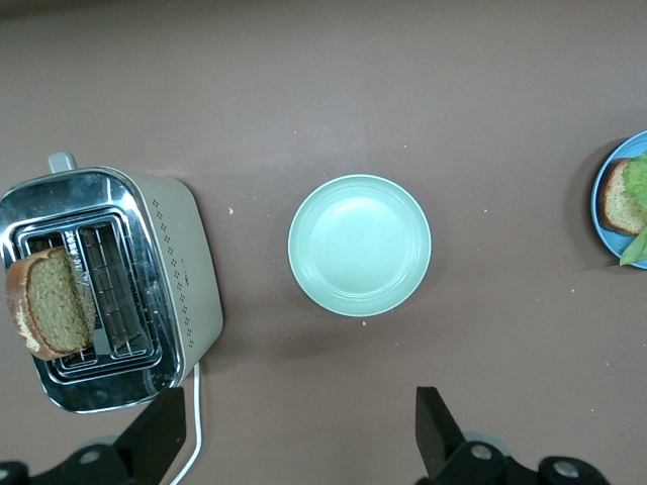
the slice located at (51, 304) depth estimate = 36.7 centimeters
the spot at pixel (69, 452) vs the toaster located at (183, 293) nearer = The toaster located at (183, 293)
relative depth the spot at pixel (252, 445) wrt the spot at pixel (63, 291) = 21.7 centimeters
